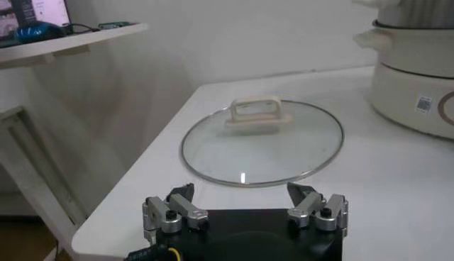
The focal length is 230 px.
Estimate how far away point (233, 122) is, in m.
0.421
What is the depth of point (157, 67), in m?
0.772
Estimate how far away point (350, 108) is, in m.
0.454
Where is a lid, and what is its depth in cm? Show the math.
Position in the image: (262, 142)
Edge pixels: (181, 141), (342, 141)
Span in pixels = 342 - 181 = 161 px
True span ≈ 27.6 cm
Depth = focal length × true span / span in pixels = 230 × 27.6 / 161 = 39.4 cm
